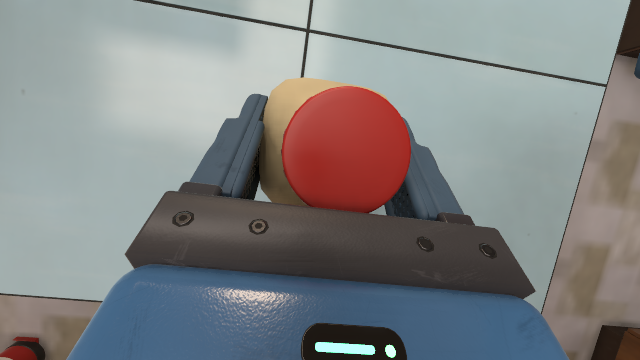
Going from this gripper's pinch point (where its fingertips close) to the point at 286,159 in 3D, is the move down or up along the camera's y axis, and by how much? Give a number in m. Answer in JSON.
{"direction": "down", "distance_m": 0.026}

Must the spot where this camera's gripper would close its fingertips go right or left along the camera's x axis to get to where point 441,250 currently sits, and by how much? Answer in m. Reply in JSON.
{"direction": "right", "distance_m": 0.028}

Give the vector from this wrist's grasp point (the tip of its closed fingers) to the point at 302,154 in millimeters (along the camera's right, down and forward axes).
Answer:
(-9, 24, -77)

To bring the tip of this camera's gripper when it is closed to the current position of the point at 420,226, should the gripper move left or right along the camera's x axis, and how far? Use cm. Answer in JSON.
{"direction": "right", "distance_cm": 2.5}

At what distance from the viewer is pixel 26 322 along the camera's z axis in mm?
1132

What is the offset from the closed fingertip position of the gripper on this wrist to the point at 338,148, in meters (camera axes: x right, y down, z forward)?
(0.002, 0.023, -0.077)

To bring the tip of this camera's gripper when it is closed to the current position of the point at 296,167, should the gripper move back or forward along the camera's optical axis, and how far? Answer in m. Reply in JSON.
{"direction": "back", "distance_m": 0.077}

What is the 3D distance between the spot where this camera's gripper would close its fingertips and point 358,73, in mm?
130

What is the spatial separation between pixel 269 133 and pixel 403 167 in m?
0.065

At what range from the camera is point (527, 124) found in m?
0.273

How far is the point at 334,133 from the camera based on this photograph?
0.073 m

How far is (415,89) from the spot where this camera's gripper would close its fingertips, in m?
0.155

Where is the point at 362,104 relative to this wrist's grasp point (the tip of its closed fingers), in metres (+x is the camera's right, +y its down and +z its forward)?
(0.009, 0.010, -0.078)

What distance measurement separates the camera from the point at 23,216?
0.812ft

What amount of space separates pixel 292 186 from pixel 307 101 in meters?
0.025

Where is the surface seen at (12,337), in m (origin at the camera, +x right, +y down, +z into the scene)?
(-1.385, 0.710, 1.138)

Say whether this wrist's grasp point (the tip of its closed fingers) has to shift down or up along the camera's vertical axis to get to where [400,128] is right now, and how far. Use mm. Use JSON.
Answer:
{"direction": "down", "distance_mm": 17}

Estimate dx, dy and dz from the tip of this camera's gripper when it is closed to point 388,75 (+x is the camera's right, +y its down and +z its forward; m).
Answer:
(0.065, -0.073, 0.104)

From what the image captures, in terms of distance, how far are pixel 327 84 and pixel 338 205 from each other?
0.065 metres

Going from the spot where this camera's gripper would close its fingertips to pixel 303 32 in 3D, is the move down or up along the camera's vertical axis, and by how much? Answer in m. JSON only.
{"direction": "up", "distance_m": 0.109}
